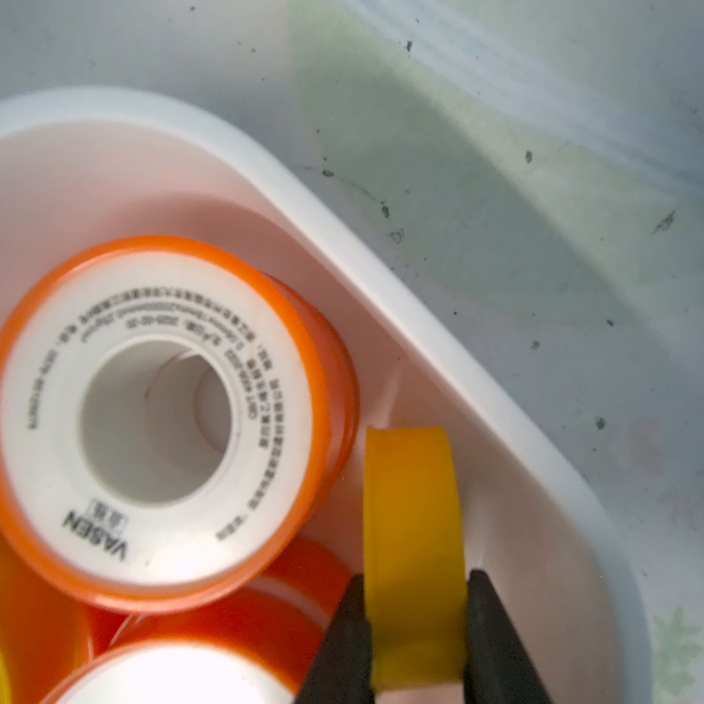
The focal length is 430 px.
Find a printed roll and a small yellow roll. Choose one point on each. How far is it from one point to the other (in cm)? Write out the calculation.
Printed roll: pixel (182, 511), depth ≈ 8.7 cm
Small yellow roll: pixel (433, 599), depth ≈ 7.8 cm
Gap across the image ≈ 5.2 cm
Depth gap = 8.7 - 7.8 = 0.9 cm
Straight-line distance = √(gap across the image² + depth gap²) = √(5.2² + 0.9²) = 5.3 cm
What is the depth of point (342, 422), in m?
0.106
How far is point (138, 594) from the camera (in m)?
0.086
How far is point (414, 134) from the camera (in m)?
0.141
